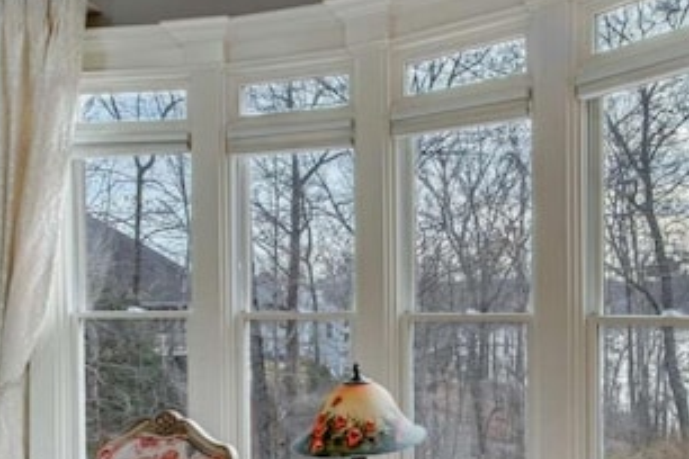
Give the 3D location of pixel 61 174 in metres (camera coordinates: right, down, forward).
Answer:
(-1.36, -0.25, 3.70)

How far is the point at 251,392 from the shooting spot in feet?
11.0

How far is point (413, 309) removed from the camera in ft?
9.60

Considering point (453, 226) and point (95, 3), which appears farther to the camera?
point (95, 3)

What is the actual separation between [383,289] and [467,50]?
3.53 feet

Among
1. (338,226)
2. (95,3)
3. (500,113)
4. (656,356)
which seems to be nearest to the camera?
(656,356)

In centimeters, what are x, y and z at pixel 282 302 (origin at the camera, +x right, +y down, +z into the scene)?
(-28, 37, 332)

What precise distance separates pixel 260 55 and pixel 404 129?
907mm

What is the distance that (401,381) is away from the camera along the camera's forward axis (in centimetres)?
288

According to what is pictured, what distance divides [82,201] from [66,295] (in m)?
0.51

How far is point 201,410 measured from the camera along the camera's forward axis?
11.1ft

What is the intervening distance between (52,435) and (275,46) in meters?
2.33

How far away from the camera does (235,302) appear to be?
342 centimetres

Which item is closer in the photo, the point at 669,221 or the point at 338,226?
the point at 669,221

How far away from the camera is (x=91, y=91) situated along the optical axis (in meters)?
3.85

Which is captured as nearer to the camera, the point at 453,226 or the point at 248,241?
the point at 453,226

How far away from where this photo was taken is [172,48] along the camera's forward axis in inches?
144

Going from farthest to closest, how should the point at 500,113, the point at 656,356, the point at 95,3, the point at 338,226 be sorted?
the point at 95,3 → the point at 338,226 → the point at 500,113 → the point at 656,356

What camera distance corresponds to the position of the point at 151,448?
2338 millimetres

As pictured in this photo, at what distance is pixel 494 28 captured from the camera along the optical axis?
8.91ft

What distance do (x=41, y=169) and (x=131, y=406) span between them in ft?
4.15

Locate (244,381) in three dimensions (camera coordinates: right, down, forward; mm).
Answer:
(-472, 760, 3354)

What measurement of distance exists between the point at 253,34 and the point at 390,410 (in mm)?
2277
